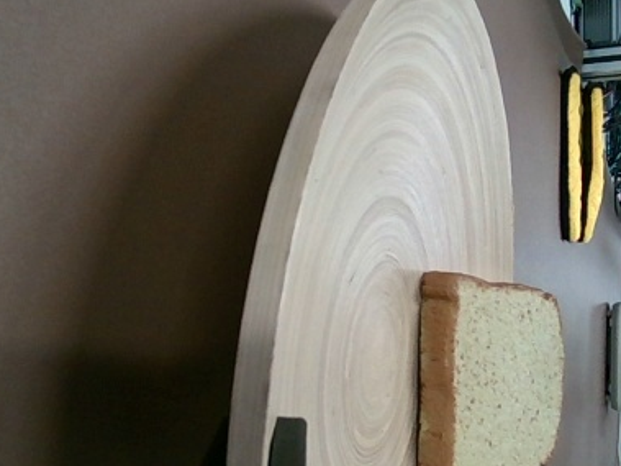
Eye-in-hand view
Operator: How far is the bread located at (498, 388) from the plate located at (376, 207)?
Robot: Around 14 cm.
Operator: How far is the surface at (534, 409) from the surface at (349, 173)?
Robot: Around 22 cm.
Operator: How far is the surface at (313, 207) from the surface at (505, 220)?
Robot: Around 20 cm.
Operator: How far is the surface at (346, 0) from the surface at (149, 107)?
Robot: Around 13 cm.
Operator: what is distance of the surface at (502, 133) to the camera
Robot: The camera is 33 cm from the surface at (502, 133).
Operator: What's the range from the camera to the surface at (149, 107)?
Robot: Somewhere near 16 cm.
